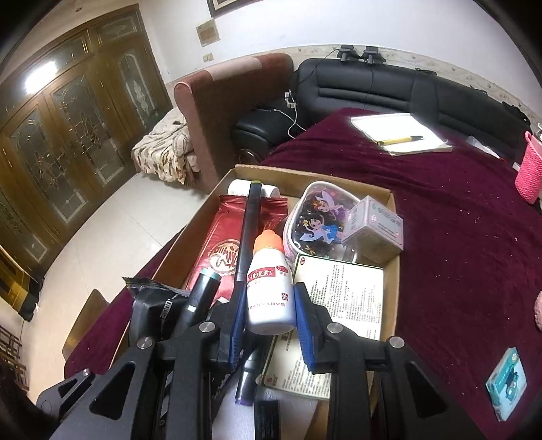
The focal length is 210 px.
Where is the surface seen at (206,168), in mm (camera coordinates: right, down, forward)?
(-416, -445, 1333)

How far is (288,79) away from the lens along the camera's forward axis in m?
1.306

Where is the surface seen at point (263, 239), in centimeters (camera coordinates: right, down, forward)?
(-0.3, 0.4, 14.0)

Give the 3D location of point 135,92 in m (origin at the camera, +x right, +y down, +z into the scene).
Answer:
(-1.789, -1.916, 1.901)

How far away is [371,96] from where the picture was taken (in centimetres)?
95.5

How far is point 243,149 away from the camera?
1.248 m

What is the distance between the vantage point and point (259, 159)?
122.8cm

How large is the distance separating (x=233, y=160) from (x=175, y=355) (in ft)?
4.579

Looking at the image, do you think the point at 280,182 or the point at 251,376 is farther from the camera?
the point at 280,182

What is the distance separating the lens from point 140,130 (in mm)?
2252

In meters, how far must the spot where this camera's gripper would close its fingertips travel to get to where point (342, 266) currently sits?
0.059

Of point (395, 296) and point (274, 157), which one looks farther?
point (274, 157)

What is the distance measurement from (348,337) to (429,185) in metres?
0.306

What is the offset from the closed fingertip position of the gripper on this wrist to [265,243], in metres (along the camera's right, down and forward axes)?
(-0.003, -0.030, 0.006)

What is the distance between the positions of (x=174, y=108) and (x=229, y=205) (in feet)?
9.385

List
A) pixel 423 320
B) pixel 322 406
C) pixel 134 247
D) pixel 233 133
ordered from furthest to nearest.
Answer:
pixel 134 247 → pixel 233 133 → pixel 423 320 → pixel 322 406

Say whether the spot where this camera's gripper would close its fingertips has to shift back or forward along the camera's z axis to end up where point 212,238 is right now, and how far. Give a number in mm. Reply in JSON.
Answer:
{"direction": "forward", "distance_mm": 80}

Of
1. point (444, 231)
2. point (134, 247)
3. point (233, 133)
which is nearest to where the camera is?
point (444, 231)

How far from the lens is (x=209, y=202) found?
0.786ft

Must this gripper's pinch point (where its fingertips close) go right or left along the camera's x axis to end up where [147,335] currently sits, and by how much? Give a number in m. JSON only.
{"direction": "left", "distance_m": 0.092}

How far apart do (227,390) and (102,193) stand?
305.0 cm

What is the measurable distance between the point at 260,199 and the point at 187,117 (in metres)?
1.151

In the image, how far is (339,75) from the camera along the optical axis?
99.2 cm

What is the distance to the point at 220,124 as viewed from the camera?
1111 mm

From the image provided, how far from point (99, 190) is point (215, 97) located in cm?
225.8

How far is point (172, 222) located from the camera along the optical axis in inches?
61.16

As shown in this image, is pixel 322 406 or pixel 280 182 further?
pixel 280 182
